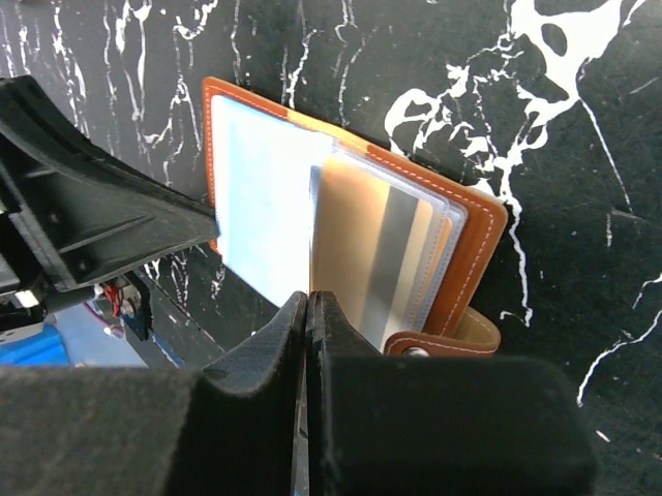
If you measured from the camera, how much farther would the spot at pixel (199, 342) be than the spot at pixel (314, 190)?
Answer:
6.3 inches
